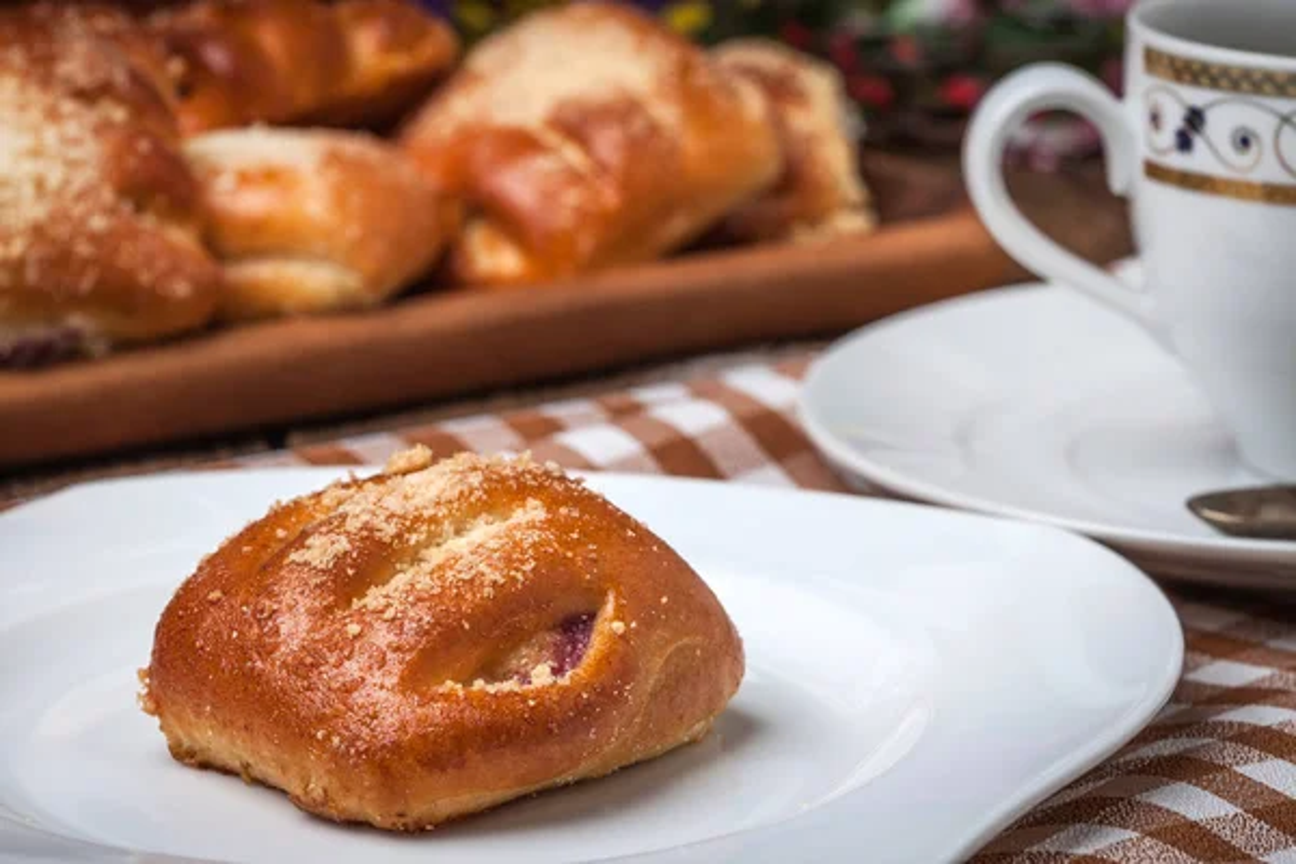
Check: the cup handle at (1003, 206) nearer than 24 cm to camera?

no

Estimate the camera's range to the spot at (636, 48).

76.4 cm, roughly.

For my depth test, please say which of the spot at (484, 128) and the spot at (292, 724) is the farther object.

Farther: the spot at (484, 128)

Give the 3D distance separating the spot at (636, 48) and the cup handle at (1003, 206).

roughly 20.2 cm

